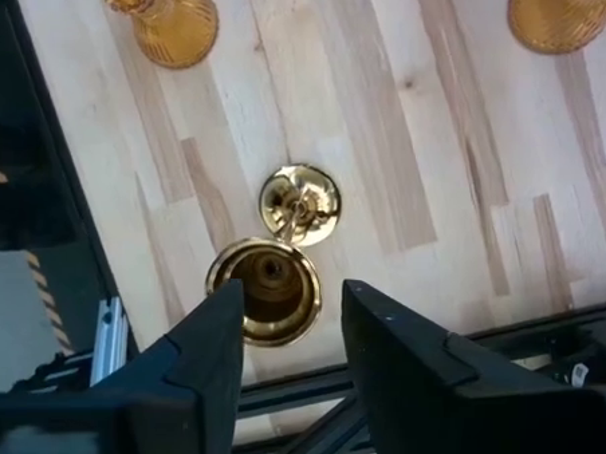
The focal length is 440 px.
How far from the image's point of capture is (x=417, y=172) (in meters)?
0.353

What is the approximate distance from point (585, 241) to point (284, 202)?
0.233 metres

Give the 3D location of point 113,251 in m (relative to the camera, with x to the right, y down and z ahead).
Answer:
(-0.168, 0.021, 0.372)

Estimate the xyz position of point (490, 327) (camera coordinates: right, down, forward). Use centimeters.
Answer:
(15.0, 8.1, 36.6)

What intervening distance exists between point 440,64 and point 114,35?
261mm

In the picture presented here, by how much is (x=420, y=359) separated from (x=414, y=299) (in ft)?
1.005

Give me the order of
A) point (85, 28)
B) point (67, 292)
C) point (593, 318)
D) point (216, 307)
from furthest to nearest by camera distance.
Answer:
point (67, 292) > point (85, 28) > point (593, 318) > point (216, 307)

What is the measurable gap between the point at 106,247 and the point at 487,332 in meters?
0.328

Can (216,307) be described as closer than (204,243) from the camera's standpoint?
Yes

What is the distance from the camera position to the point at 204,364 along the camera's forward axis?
0.064 m

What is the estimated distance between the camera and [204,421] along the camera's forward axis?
0.191 feet

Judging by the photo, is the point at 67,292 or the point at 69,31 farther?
the point at 67,292

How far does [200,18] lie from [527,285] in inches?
12.91

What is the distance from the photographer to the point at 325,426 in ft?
0.939

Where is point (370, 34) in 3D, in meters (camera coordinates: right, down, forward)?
(0.051, -0.148, 0.340)

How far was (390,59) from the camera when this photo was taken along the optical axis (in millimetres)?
342

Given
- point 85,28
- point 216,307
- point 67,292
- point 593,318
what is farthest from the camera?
point 67,292

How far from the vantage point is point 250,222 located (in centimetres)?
36.4

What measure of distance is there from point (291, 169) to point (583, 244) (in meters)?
0.232

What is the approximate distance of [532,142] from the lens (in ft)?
1.137

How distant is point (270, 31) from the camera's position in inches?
13.50

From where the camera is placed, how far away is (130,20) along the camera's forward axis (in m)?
0.345

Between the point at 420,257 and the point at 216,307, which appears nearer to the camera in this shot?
the point at 216,307
